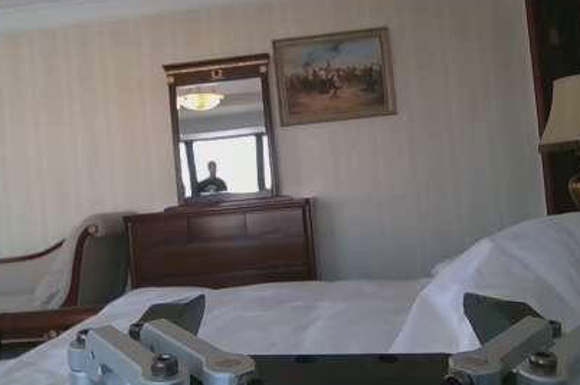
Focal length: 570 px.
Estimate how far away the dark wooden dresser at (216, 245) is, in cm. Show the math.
True span ≈ 111.5 cm
Opposite edges: (130, 253), (310, 237)
Span in the image = √((310 − 130)² + (253 − 237)²) = 181 px
Distance from the camera = focal length × true span ÷ span in the image = 570 × 111.5 ÷ 181 = 351.1 cm
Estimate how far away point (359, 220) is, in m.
3.85
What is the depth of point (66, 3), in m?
4.02
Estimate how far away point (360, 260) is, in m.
3.84
